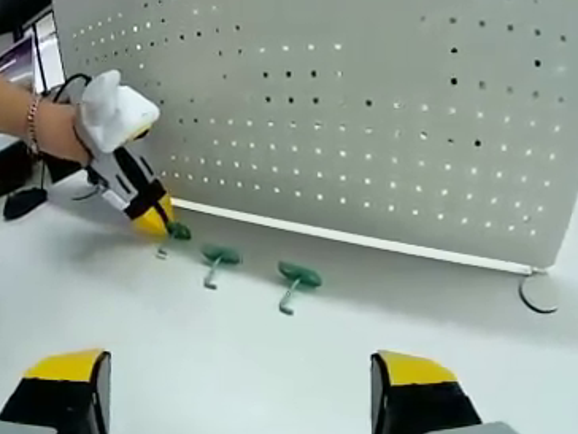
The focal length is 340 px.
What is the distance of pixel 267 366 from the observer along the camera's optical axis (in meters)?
0.236

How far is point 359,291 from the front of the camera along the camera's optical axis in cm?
30.2

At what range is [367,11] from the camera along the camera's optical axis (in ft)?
0.800

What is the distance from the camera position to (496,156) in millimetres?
258

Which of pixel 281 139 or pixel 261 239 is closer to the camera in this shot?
pixel 281 139

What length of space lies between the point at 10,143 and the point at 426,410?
0.865m

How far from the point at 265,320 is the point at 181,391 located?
0.311ft

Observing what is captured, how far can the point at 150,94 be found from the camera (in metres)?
0.390

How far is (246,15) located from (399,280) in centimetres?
29.7

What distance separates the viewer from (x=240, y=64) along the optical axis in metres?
0.319

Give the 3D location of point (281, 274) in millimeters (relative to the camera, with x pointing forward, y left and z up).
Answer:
(331, 6, -57)

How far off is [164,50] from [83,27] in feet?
0.604

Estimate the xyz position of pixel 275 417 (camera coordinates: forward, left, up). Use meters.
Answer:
(0.198, 0.004, -0.135)

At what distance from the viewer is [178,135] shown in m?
0.405

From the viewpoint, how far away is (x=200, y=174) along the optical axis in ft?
1.374

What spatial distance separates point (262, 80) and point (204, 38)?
0.084 m

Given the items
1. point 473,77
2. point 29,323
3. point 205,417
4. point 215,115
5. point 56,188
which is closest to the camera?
point 205,417

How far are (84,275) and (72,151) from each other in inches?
5.65

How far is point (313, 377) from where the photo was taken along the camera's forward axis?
8.89 inches

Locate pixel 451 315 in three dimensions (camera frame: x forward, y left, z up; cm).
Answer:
(26.4, -14.6, -8.7)

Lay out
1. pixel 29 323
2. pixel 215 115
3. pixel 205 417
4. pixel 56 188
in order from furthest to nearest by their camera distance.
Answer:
pixel 56 188, pixel 215 115, pixel 29 323, pixel 205 417

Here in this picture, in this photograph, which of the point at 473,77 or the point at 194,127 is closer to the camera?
the point at 473,77

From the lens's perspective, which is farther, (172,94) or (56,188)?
(56,188)
